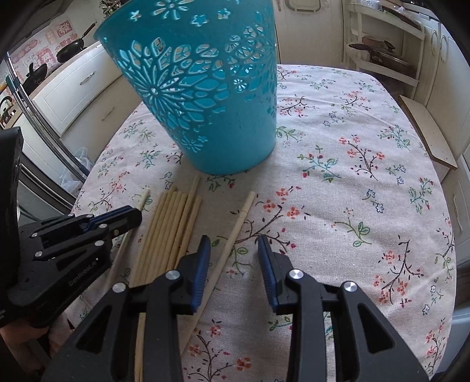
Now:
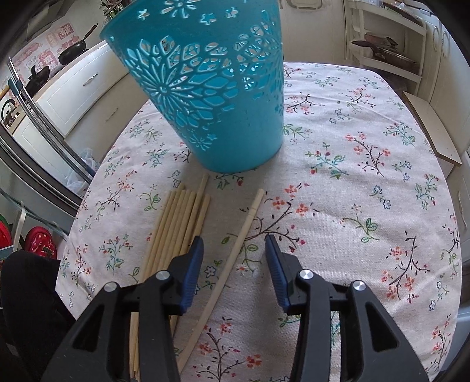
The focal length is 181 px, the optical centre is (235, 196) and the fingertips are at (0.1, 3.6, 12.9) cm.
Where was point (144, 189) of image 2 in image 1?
[136, 190]
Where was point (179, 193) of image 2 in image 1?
[171, 194]
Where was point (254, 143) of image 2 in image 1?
[246, 145]
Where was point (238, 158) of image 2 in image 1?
[230, 160]
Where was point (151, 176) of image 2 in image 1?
[143, 177]
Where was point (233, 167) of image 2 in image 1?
[225, 169]
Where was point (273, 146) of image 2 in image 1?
[265, 148]
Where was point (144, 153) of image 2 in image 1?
[138, 154]
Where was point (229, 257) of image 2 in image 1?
[219, 259]
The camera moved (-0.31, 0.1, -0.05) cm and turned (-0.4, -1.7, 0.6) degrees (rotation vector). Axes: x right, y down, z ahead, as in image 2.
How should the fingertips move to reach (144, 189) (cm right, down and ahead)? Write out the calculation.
Same point in image 1: (136, 190)
Lens distortion: too large to triangulate
Estimated depth ≈ 18.9 cm
Right of the camera ≈ -10.4 cm
Down from the camera ≈ -0.9 cm
Offset = (right, down, depth) - fingertips = (-10.4, -0.9, 18.9) - (0.1, 3.6, 12.9) = (-10.5, -4.5, 6.0) cm
Between the fingers? no
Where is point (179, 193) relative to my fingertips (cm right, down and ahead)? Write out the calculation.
Same point in image 1: (171, 194)
Lens distortion: small
Without the rotation = (171, 194) rotated by (0.4, 1.7, -0.6) degrees = (177, 193)
Shift in x = 177 - 179 = -2 px, too small to triangulate
Estimated depth ≈ 17.0 cm
Right of the camera = (x - centre x) · depth / focal length = (179 - 235) · 17.0 / 181 = -5.3 cm
Down from the camera = (y - centre y) · depth / focal length = (193 - 196) · 17.0 / 181 = -0.3 cm
Offset = (right, down, depth) - fingertips = (-5.3, -0.3, 17.0) - (0.1, 3.6, 12.9) = (-5.4, -3.9, 4.1) cm
Between the fingers? no
